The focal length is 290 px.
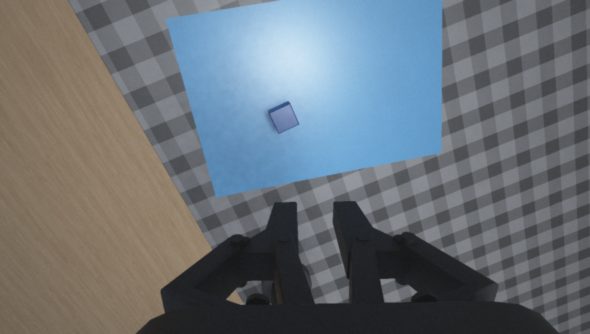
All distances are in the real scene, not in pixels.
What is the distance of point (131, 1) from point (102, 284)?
1.649m

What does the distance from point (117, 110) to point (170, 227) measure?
2.014 ft

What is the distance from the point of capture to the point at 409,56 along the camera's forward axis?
426mm

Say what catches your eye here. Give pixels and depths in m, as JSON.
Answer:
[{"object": "cube", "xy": [283, 117], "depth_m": 0.400}]

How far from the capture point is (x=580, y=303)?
0.640 m

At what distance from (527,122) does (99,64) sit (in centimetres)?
145.3

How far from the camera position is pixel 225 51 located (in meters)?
0.396

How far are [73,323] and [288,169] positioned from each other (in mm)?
1865

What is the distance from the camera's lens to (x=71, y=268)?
1477mm

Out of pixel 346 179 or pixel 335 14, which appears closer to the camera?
pixel 335 14

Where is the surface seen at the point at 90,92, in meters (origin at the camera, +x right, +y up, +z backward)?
(-0.877, 0.321, -1.229)

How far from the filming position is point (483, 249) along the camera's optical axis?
56.0cm

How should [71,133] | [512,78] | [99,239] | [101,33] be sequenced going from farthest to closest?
[99,239]
[71,133]
[512,78]
[101,33]

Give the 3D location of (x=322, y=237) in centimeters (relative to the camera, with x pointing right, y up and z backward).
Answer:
(4.9, -12.6, -50.9)

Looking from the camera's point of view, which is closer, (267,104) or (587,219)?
(267,104)

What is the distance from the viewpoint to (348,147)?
46.0cm

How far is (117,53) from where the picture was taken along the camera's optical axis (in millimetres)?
383

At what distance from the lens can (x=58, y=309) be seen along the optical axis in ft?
5.065
